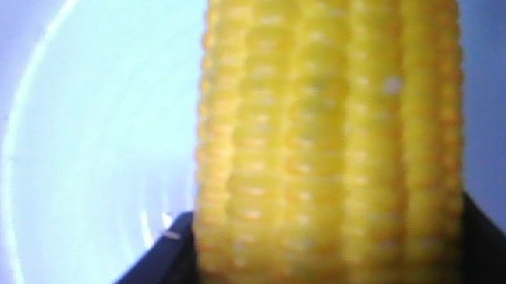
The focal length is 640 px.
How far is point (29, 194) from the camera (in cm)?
17.8
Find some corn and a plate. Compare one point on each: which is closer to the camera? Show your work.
Corn: at (330, 149), depth: about 8.5 cm
Plate: at (52, 162), depth: about 18.0 cm
Comparison: 8.5 < 18.0
Closer: corn
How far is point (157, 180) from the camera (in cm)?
17.5
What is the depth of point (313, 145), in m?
0.09
